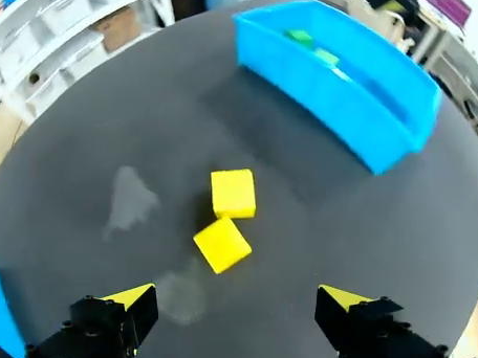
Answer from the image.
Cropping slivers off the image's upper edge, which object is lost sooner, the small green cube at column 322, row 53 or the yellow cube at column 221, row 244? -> the small green cube
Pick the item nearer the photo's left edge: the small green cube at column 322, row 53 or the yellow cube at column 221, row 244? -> the yellow cube
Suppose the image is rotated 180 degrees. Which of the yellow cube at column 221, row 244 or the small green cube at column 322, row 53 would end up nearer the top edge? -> the yellow cube
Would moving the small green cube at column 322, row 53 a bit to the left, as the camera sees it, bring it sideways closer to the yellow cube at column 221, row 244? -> yes
